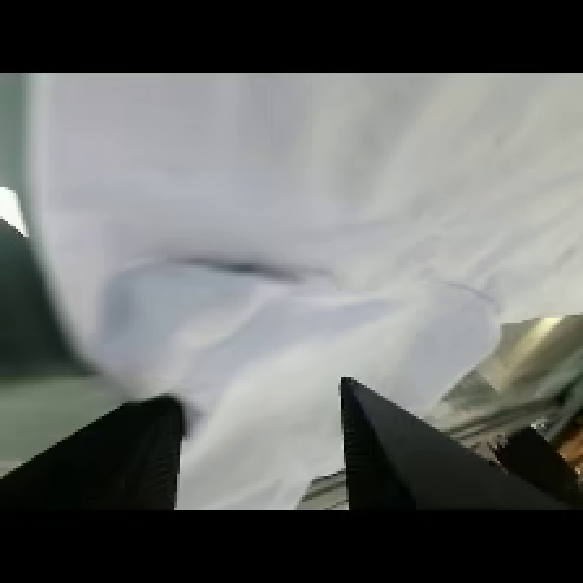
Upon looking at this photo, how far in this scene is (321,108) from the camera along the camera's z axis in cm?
13.5

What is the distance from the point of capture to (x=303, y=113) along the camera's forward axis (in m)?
0.133

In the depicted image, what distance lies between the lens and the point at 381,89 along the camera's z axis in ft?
0.461

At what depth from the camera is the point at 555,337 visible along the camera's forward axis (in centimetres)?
41.7
